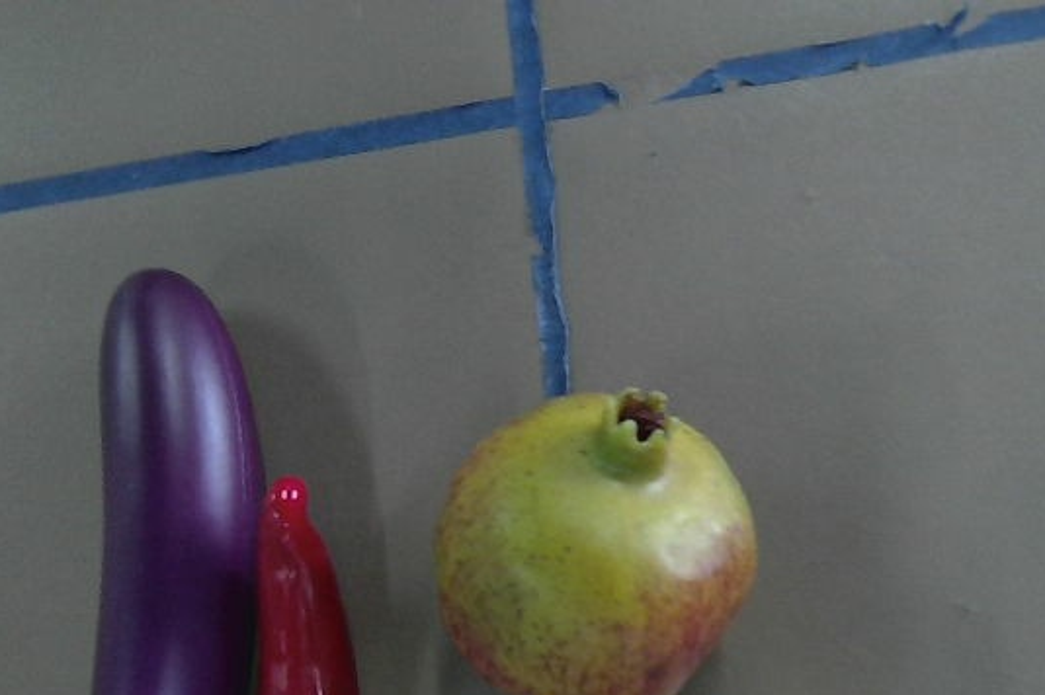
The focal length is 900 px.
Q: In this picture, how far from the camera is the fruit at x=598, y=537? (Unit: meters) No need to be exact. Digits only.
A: 0.19
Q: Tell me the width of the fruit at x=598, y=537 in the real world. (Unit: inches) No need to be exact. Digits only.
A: 3
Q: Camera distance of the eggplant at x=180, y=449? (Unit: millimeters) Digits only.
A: 248
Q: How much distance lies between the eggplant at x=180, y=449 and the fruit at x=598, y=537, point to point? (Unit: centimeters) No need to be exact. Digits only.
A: 13
